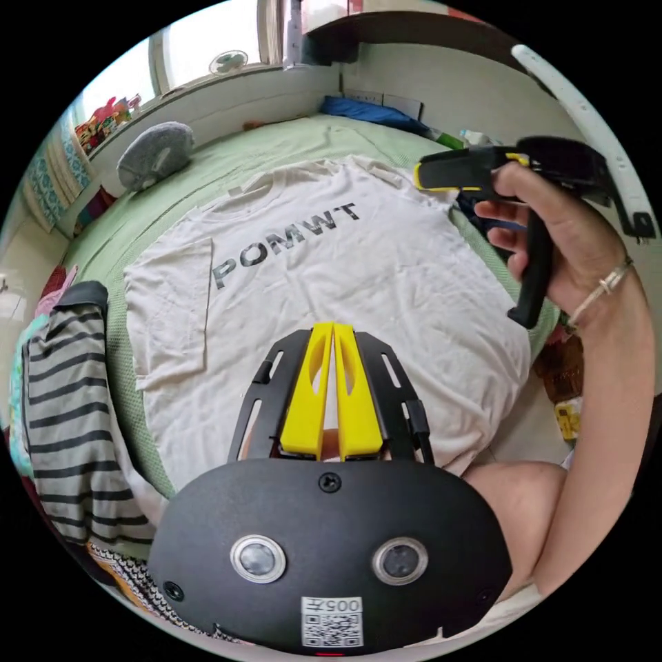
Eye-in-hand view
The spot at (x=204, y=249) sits 31.7 centimeters from the camera.
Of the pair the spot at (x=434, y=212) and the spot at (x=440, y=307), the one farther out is the spot at (x=434, y=212).
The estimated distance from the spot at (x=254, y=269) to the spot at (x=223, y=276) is 5.9 centimeters.
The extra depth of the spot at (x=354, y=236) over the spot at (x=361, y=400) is 23.1 centimeters.
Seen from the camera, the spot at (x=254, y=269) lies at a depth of 29.7 centimeters.
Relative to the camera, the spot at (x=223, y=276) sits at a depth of 29.7 centimeters.
